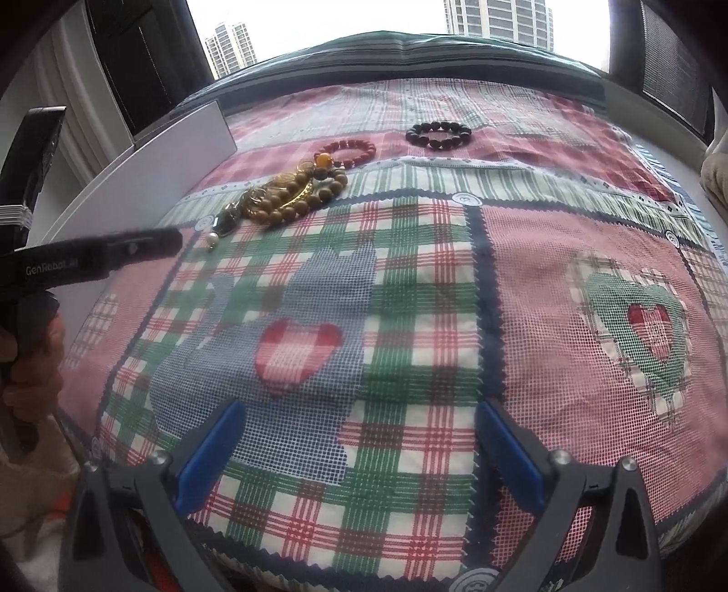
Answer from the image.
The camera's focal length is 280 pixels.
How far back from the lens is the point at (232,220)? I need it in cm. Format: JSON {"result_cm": 21.8}
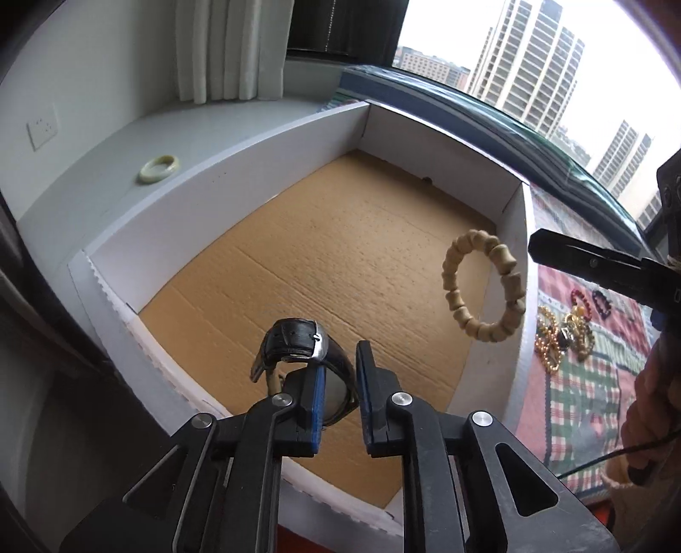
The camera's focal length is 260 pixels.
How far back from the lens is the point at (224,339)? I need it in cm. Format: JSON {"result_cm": 21.3}
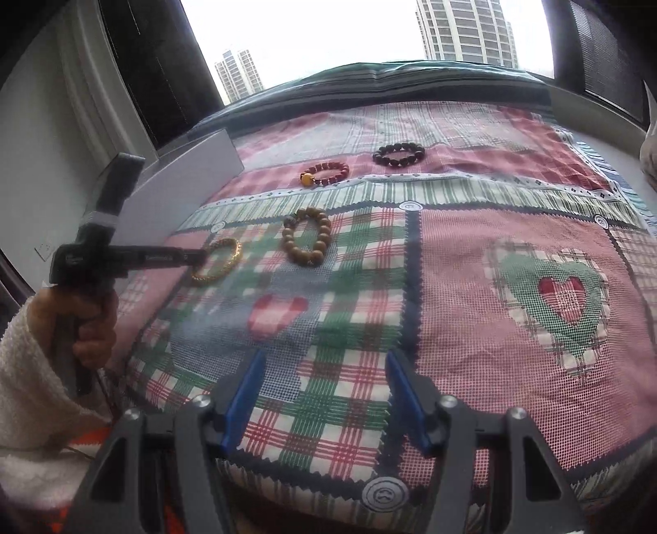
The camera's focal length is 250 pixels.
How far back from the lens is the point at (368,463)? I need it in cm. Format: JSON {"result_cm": 10.3}
